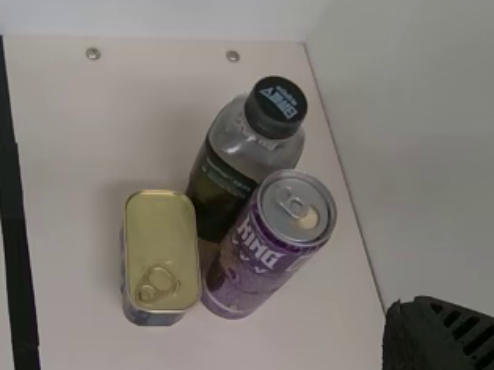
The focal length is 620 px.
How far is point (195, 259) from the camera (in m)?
0.48
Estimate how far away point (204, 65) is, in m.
0.61
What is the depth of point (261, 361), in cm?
51.0
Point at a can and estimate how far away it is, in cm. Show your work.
Pixel: (286, 223)
Opposite edges: (237, 222), (296, 272)
Apparent size = sqrt((296 - 237)^2 + (272 - 222)^2) = 77 px
True size ≈ 5.2 cm
Depth = focal length * true size / apparent size = 620 * 5.2 / 77 = 41.9 cm
